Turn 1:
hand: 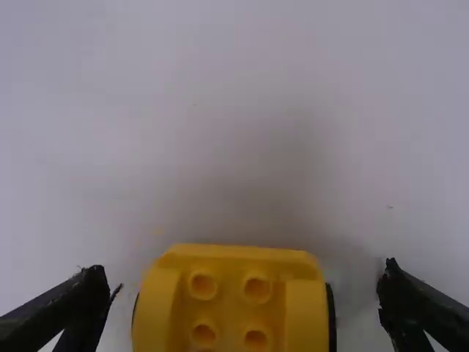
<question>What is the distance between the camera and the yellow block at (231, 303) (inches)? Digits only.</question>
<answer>3.4</answer>
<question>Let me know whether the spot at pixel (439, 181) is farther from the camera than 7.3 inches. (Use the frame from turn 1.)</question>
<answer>No</answer>
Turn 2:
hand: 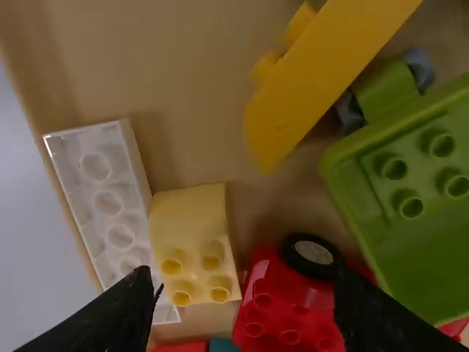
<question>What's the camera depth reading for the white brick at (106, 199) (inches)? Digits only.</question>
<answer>4.8</answer>
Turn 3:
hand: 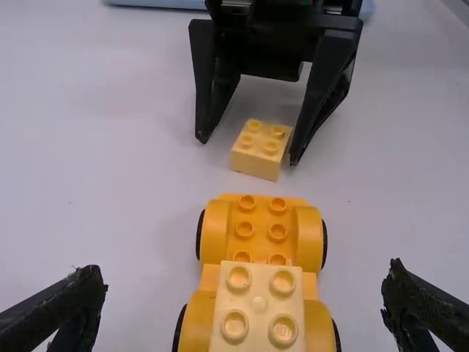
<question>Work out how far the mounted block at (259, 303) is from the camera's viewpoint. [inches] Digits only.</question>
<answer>3.9</answer>
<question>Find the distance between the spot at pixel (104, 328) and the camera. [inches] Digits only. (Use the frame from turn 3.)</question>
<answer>5.1</answer>
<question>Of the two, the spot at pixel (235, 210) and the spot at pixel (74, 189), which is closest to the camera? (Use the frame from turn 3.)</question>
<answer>spot at pixel (235, 210)</answer>
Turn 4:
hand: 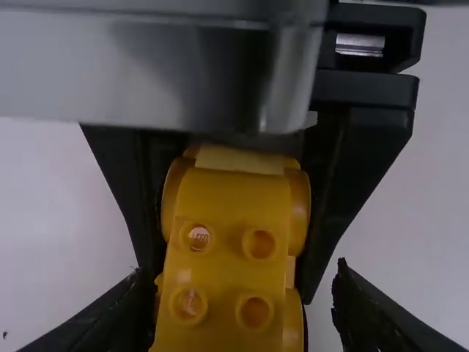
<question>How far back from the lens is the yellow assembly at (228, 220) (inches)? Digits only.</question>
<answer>3.2</answer>
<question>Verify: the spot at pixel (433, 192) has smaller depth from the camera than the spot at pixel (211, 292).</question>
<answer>No</answer>
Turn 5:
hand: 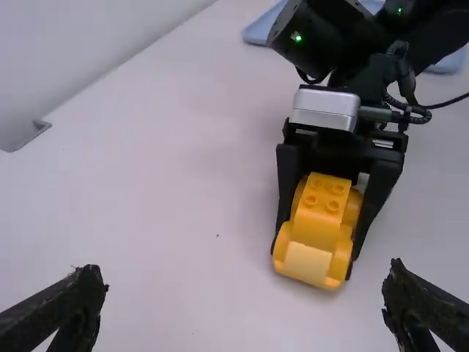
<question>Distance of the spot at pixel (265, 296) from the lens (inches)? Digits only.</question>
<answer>8.9</answer>
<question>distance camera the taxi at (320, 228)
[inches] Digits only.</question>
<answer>8.0</answer>
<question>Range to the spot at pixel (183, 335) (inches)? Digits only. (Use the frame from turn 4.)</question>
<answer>2.9</answer>
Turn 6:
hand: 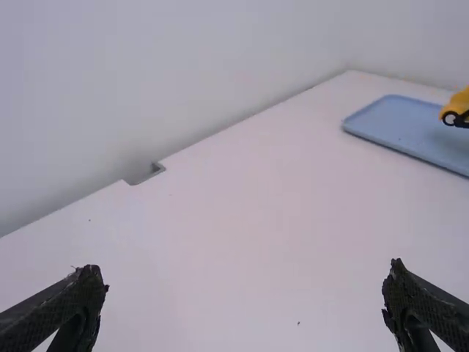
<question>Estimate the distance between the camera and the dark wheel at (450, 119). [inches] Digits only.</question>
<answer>19.8</answer>
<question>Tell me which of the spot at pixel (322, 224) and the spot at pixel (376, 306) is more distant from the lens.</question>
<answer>spot at pixel (322, 224)</answer>
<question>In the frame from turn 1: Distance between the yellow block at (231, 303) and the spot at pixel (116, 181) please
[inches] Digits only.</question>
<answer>2.5</answer>
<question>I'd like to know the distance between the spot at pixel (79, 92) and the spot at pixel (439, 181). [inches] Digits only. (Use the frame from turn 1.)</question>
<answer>5.2</answer>
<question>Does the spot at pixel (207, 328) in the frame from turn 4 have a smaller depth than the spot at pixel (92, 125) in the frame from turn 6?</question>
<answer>Yes</answer>
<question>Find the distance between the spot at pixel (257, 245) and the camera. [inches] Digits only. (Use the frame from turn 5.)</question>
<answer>10.1</answer>
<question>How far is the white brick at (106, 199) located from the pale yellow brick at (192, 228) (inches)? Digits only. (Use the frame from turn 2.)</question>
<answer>1.6</answer>
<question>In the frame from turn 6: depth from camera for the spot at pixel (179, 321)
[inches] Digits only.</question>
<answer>10.8</answer>
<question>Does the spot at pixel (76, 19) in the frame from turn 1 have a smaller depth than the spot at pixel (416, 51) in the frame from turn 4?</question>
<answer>No</answer>
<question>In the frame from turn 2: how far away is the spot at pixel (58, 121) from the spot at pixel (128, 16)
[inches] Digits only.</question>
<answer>2.1</answer>
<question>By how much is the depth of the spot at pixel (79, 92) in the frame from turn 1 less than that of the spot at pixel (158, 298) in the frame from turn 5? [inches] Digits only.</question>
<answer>4.8</answer>
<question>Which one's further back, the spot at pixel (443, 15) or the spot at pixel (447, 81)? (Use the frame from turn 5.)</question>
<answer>spot at pixel (447, 81)</answer>
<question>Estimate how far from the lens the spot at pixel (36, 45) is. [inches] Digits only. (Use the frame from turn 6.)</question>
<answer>12.8</answer>
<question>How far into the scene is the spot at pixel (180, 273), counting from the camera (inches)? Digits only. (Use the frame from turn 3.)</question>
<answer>5.8</answer>
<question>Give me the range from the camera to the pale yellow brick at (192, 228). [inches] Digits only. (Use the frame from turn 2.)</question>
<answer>4.5</answer>
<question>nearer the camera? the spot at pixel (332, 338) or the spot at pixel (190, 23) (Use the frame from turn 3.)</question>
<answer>spot at pixel (332, 338)</answer>
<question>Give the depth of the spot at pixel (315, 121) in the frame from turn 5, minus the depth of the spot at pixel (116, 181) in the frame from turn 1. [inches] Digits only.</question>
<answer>2.9</answer>
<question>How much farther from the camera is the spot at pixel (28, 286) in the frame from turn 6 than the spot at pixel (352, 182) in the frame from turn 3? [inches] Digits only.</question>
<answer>4.4</answer>
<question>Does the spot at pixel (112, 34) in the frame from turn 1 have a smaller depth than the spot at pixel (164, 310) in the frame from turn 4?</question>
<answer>No</answer>
